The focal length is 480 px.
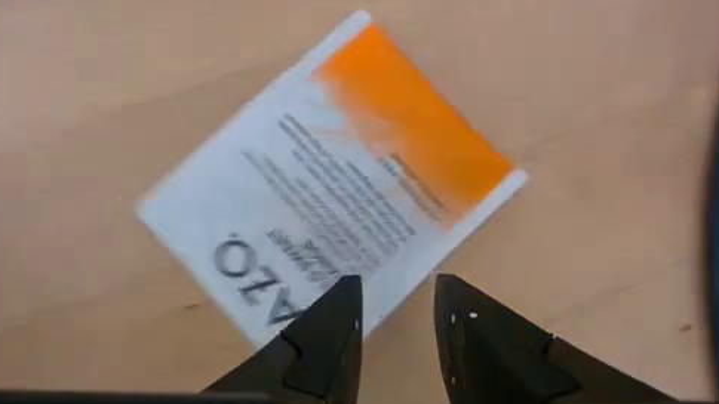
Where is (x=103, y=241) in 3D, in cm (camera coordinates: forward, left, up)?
(12.4, 6.8, -1.1)

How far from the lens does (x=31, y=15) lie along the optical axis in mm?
130

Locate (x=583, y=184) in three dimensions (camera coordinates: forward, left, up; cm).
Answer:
(13.5, -6.2, 0.5)

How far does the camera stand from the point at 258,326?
124 millimetres

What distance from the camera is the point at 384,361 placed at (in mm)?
126

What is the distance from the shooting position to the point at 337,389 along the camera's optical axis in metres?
0.065

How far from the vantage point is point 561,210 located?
13.4 centimetres

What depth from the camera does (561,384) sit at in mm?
62

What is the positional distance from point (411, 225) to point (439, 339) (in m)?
0.039

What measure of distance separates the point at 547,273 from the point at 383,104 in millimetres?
64

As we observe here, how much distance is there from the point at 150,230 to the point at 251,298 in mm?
33

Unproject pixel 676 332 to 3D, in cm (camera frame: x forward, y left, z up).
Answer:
(13.2, -8.6, -3.5)

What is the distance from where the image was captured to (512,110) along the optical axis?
0.137m

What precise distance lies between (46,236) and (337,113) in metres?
0.084

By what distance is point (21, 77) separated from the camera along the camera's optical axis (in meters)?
0.127

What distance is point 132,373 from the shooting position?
120mm

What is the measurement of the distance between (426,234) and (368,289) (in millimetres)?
21

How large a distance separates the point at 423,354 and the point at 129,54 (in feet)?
0.376
